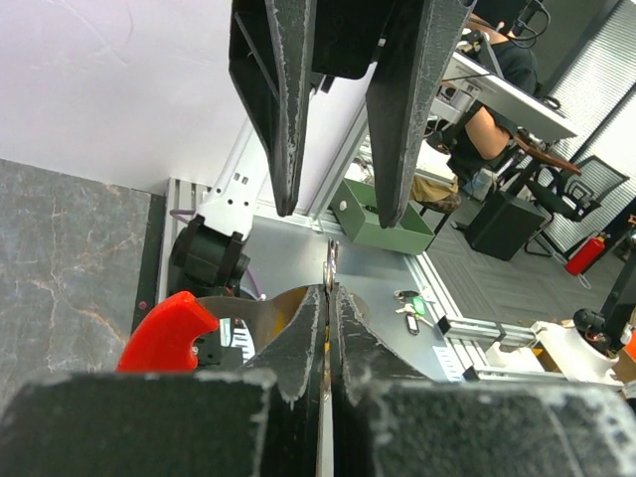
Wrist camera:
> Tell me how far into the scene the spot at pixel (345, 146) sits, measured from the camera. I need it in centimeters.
Around 84.2 cm.
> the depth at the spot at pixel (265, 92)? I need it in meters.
The depth is 0.170 m.
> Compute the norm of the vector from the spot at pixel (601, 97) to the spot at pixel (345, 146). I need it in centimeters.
It's about 429.6 cm.
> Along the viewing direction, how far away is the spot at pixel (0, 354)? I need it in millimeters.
Approximately 448 mm.
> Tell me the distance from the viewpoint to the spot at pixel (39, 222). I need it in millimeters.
The spot at pixel (39, 222) sits about 605 mm away.
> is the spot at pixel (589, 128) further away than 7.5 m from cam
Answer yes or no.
no
